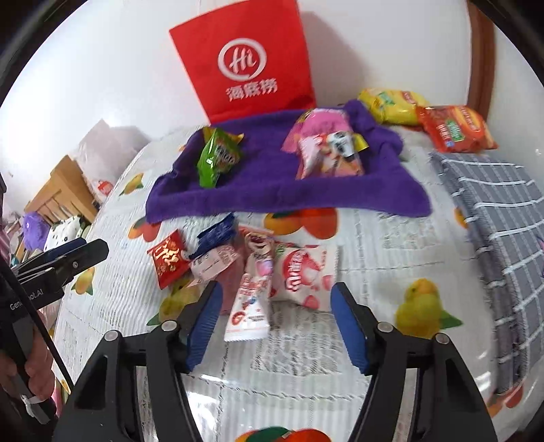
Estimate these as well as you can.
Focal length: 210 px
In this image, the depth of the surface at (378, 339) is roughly 6.5 cm.
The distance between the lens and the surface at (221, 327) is 17.9 cm.
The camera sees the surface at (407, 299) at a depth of 15.8 cm.
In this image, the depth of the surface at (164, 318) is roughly 19.2 cm.
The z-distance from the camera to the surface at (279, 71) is 28.6 cm.
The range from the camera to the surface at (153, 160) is 42.8 cm.
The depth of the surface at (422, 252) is 17.9 cm.
